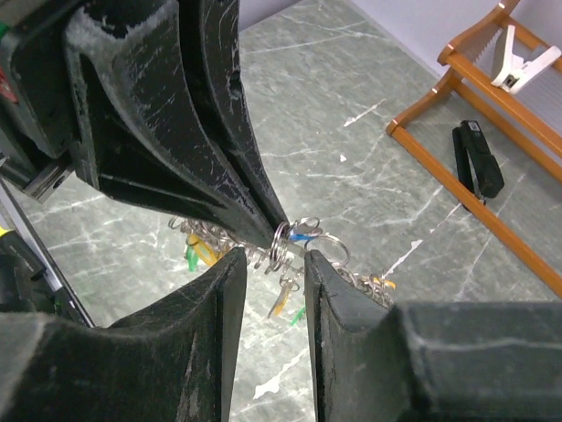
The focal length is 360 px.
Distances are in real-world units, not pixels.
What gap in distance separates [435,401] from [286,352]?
0.469 m

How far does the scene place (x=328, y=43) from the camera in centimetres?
69.6

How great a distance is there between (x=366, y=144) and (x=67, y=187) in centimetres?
47.8

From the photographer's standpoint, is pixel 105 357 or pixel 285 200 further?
pixel 285 200

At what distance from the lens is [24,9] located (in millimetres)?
65

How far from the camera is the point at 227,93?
119 mm

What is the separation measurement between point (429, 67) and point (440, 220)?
1.066 feet

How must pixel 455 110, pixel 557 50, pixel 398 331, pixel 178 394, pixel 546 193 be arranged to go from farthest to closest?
1. pixel 455 110
2. pixel 546 193
3. pixel 557 50
4. pixel 178 394
5. pixel 398 331

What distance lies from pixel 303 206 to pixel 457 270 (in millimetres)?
249

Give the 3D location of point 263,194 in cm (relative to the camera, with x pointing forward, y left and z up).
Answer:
(15.2, 0.7, 0.7)

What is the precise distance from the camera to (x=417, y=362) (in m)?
0.033

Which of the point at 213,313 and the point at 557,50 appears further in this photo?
the point at 557,50

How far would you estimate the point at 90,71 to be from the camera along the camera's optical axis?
7.7cm

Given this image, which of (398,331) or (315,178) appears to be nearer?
(398,331)

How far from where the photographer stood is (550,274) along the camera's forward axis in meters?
0.510

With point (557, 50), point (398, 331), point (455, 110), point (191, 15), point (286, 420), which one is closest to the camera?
point (398, 331)

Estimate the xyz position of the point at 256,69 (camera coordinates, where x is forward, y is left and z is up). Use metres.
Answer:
(0.657, 0.045, 0.259)

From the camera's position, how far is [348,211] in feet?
1.821

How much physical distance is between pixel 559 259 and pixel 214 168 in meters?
0.629

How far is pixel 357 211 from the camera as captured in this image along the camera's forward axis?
55.6 centimetres

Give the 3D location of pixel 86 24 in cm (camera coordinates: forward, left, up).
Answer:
(6.8, 3.7, 3.5)

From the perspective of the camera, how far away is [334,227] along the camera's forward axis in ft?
1.784

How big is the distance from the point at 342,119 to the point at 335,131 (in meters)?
0.029
